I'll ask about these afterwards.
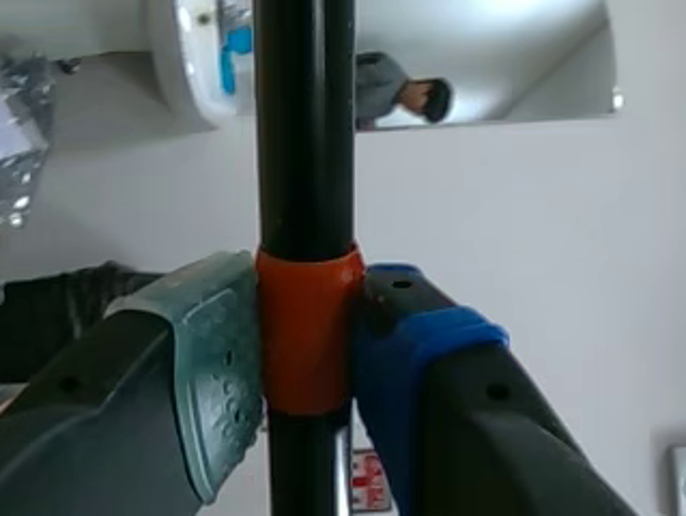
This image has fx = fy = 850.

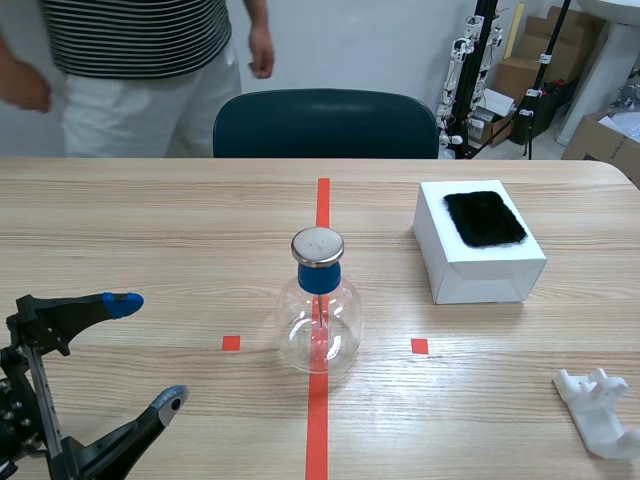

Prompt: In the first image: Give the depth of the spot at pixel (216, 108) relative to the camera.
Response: ~7.2 feet

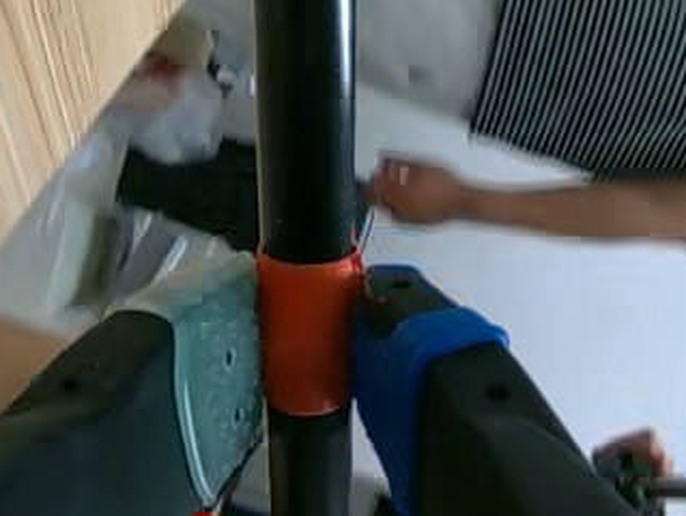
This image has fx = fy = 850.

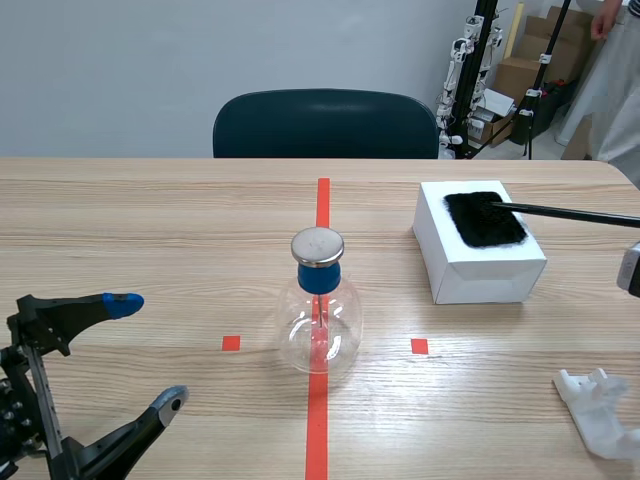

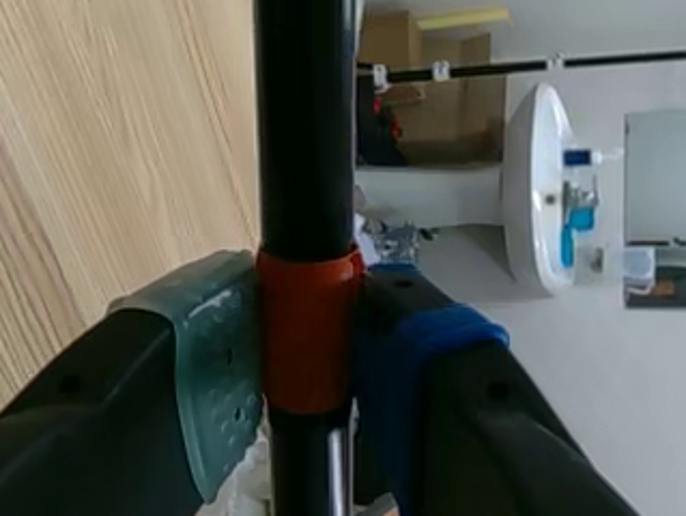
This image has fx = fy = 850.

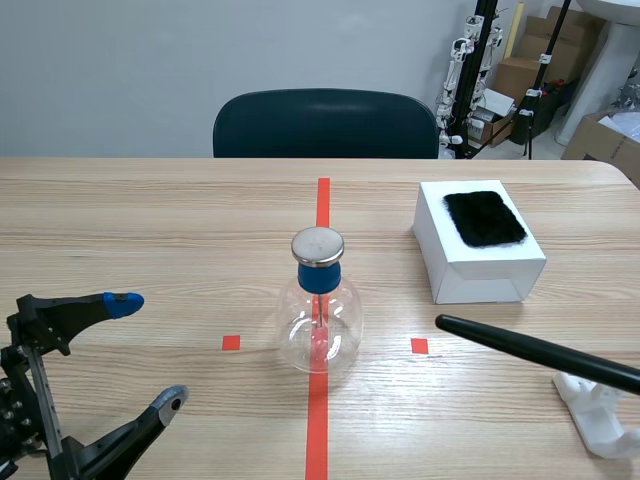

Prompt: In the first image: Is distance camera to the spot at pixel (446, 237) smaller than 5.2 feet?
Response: No

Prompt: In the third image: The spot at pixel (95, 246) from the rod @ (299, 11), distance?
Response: ~6.9 feet

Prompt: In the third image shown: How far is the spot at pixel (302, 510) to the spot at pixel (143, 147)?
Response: ~6.4 feet

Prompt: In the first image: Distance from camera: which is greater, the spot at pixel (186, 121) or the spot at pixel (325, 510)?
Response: The spot at pixel (186, 121)

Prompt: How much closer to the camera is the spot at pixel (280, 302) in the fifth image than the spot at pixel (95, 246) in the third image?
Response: 6.5 feet

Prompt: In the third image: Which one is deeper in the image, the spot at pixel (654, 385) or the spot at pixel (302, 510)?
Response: The spot at pixel (654, 385)

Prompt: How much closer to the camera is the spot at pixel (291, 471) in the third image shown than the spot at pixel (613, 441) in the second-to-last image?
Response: 7.4 feet

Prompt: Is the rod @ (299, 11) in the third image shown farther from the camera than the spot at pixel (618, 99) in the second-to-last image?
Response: No

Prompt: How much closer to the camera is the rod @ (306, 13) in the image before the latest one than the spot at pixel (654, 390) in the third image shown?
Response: 6.9 feet

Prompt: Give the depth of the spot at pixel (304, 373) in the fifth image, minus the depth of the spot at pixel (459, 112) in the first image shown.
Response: -7.3 feet

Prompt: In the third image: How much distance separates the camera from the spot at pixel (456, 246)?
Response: ~7.5 feet

